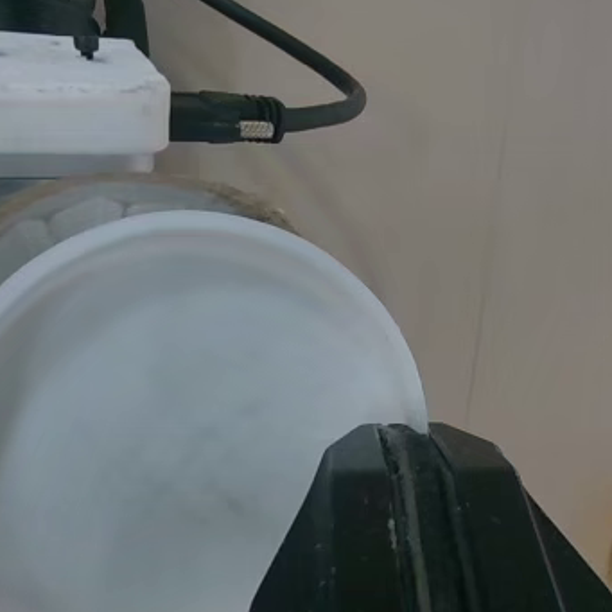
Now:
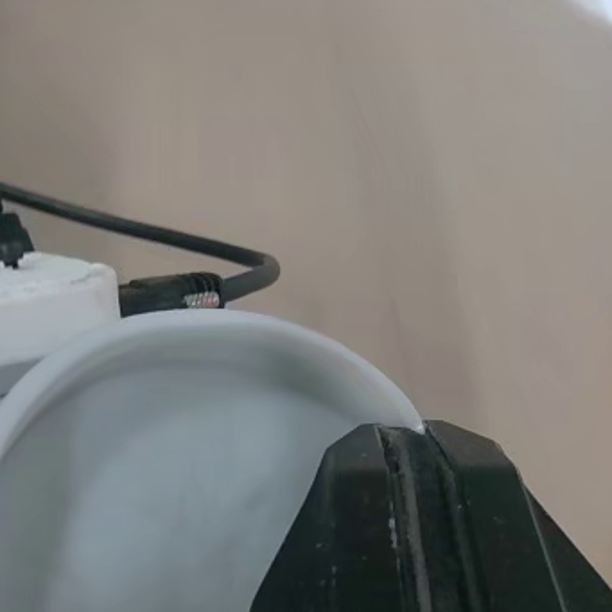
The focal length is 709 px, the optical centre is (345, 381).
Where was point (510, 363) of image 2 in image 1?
[603, 241]
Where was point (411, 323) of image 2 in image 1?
[512, 174]
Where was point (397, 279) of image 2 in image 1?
[515, 121]
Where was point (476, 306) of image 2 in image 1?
[591, 171]
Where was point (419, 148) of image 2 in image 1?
out of view
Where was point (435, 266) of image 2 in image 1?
[562, 117]
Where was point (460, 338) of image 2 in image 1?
[559, 201]
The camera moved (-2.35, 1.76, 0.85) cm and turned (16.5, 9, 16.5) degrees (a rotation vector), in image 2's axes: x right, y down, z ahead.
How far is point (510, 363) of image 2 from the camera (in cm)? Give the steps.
Match in image 1: (603, 241)
Lens distortion: small
With the camera's turn undone = (603, 241) rotated by (-16.5, -9, -16.5) degrees = (460, 399)
Shift in x = 460 - 510 = -50 px
Pixels from centre = 460 - 345 = 115 px
Depth = (focal length × move right - pixels from centre × move ahead) / shift = (709 × (-2.35) - 115 × 0.85) / (-50) = (-1666.15 - 97.75) / (-50) = -1763.9 / (-50) = 35.3 cm
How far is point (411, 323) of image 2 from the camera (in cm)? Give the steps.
Match in image 1: (512, 174)
Lens distortion: small
With the camera's turn undone = (512, 174) rotated by (-16.5, -9, -16.5) degrees = (361, 363)
Shift in x = 361 - 411 = -50 px
Pixels from centre = 361 - 345 = 16 px
Depth = (focal length × move right - pixels from centre × move ahead) / shift = (709 × (-2.35) - 16 × 0.85) / (-50) = (-1666.15 - 13.6) / (-50) = -1679.75 / (-50) = 33.6 cm
